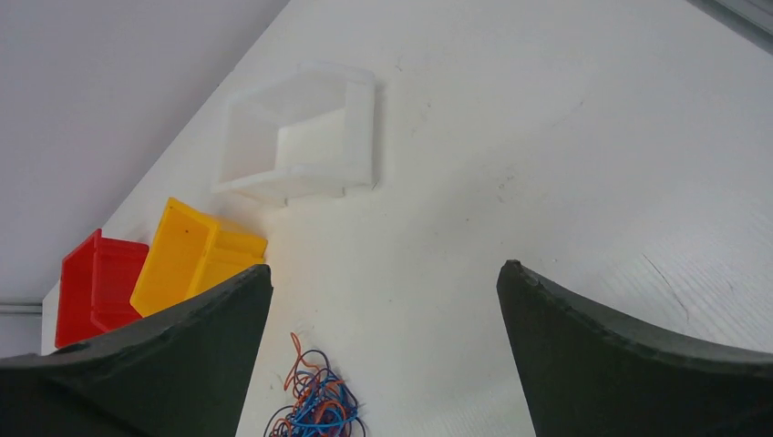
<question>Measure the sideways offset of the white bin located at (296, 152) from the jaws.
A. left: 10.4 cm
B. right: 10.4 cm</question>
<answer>A</answer>
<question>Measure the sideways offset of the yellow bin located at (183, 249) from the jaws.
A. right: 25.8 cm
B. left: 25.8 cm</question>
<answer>B</answer>
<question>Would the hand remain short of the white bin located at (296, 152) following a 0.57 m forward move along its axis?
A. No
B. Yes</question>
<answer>A</answer>
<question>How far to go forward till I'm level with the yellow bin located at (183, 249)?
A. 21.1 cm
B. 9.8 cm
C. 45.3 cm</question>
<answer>A</answer>
